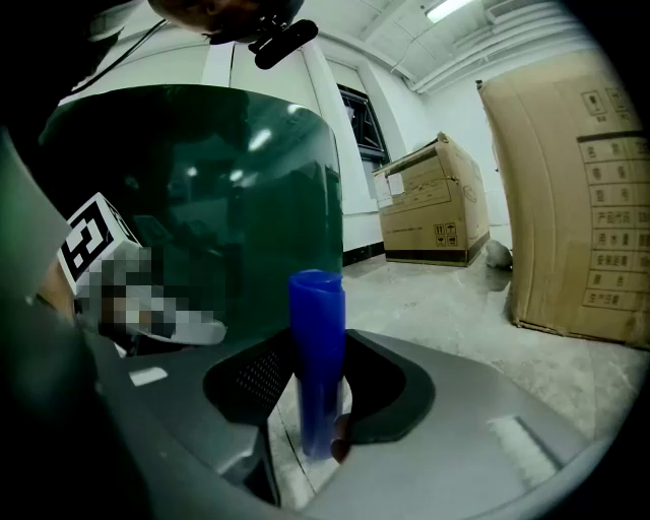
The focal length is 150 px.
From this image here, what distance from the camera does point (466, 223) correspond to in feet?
1.469

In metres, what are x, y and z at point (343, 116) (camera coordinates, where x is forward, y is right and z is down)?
(0.926, 0.141, -1.087)

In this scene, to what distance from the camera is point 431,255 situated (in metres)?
0.597

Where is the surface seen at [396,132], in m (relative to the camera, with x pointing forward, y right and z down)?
(1.258, 0.744, -1.315)

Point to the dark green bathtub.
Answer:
(202, 193)

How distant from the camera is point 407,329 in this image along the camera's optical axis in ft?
0.876

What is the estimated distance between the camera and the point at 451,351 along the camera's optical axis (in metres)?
0.177

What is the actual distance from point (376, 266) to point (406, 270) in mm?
196

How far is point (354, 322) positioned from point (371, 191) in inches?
59.99

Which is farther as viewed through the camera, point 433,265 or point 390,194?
point 390,194

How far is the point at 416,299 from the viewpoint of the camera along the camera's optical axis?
372mm

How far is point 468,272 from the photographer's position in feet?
1.368

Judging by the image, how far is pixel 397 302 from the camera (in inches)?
15.17

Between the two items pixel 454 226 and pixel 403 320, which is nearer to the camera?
pixel 403 320

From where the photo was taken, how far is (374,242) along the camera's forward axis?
1.048 m

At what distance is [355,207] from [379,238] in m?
0.283

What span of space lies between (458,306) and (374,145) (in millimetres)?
1870

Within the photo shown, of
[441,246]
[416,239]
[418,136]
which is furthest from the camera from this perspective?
[418,136]
